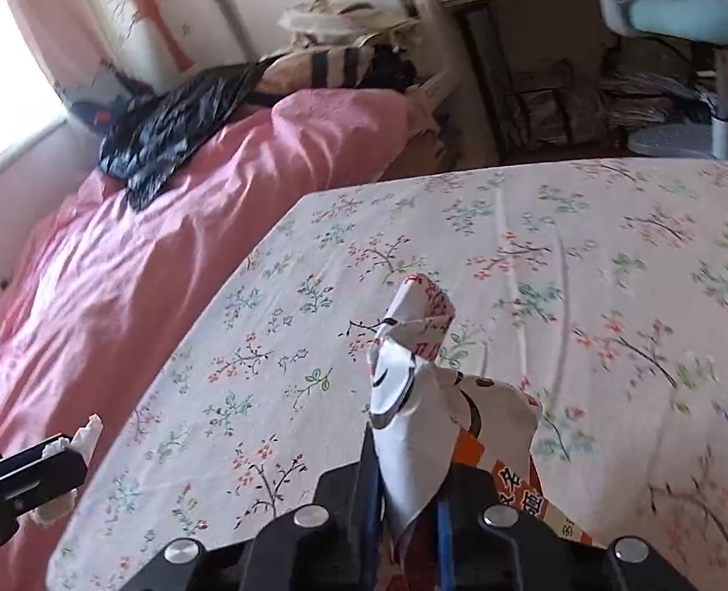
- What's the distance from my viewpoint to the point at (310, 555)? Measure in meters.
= 0.065
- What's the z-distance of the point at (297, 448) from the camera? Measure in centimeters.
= 22.9
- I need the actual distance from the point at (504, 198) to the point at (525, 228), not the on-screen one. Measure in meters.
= 0.053
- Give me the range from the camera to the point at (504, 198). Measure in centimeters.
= 33.9
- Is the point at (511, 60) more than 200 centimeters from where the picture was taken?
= nope
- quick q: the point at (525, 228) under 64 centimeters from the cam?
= yep
